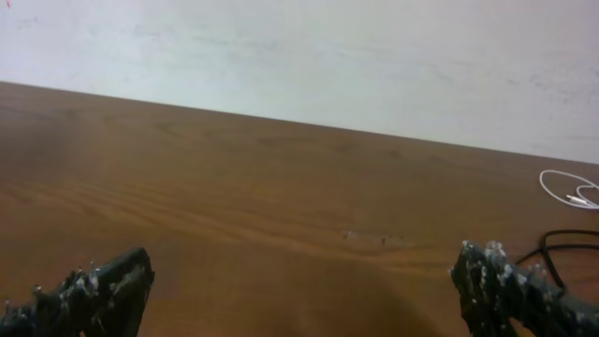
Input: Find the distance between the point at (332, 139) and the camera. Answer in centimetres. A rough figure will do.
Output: 57
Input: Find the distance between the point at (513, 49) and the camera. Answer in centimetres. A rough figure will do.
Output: 50
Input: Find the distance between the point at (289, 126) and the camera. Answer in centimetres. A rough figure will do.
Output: 60
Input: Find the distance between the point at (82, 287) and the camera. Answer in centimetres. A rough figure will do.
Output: 7
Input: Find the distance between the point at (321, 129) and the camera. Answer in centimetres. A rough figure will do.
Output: 61
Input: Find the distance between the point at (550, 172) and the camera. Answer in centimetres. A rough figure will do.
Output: 52
